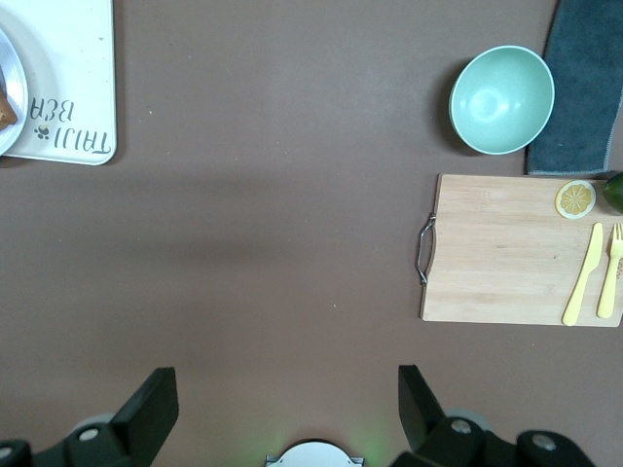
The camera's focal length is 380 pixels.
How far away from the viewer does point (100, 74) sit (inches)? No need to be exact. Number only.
20
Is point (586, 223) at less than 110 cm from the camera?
Yep
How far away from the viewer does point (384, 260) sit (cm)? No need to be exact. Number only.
59
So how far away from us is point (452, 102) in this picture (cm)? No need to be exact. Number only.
48
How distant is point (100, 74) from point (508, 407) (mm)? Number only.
842
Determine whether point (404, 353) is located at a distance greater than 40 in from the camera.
Nope
